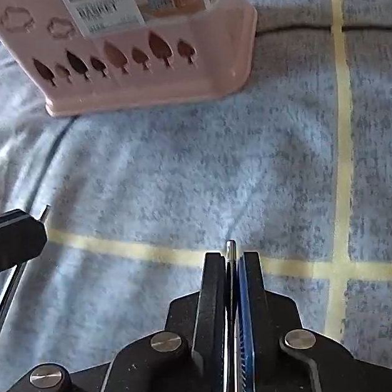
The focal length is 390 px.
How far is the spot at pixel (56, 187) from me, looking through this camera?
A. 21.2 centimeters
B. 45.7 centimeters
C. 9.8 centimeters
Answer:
A. 21.2 centimeters
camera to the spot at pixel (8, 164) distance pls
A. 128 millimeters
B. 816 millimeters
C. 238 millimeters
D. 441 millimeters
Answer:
C. 238 millimeters
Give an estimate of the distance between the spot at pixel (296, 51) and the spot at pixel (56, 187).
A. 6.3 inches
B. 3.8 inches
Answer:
A. 6.3 inches
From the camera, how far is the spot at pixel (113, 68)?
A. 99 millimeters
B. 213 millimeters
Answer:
B. 213 millimeters
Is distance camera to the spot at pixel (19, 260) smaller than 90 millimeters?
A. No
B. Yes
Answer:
A. No
